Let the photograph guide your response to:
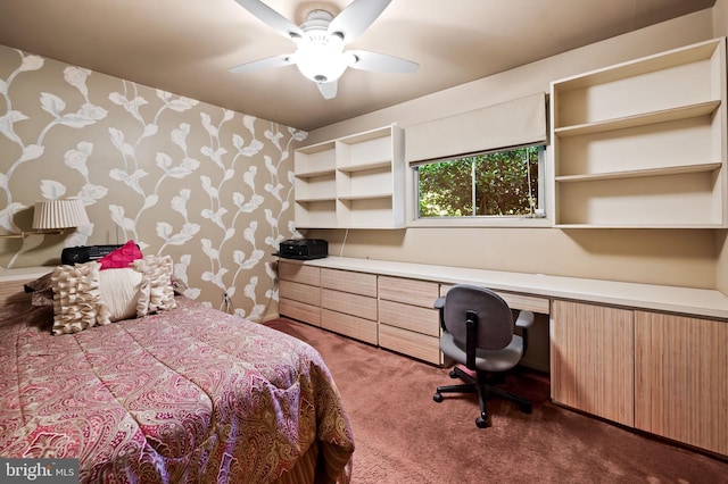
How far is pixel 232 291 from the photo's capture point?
340 centimetres

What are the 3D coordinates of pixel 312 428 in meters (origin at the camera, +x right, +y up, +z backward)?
(-0.22, -0.79, -1.29)

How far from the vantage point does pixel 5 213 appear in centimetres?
213

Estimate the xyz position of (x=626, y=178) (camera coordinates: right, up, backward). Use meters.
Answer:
(1.77, 0.43, -2.07)

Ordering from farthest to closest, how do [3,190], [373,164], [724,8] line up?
[373,164] → [3,190] → [724,8]

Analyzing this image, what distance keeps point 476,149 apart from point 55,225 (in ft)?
10.3

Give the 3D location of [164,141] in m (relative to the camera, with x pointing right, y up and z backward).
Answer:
(-1.87, 0.94, -2.86)

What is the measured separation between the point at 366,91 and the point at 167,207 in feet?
7.17

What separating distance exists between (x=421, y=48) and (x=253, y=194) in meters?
2.34

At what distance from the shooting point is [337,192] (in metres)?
3.51

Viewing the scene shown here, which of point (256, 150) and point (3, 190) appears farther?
point (256, 150)

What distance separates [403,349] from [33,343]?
7.59 feet

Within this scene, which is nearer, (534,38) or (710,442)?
(710,442)

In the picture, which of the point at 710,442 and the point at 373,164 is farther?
the point at 373,164

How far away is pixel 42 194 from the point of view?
227cm

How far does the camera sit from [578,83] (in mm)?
2109

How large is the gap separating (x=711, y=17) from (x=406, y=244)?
8.34 feet

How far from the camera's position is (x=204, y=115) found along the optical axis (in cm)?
313

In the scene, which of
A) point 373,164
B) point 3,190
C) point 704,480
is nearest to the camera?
point 704,480

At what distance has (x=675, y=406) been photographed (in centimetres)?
157

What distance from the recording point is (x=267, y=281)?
375 cm

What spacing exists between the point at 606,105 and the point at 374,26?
1661mm

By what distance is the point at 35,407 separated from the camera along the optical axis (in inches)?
35.8
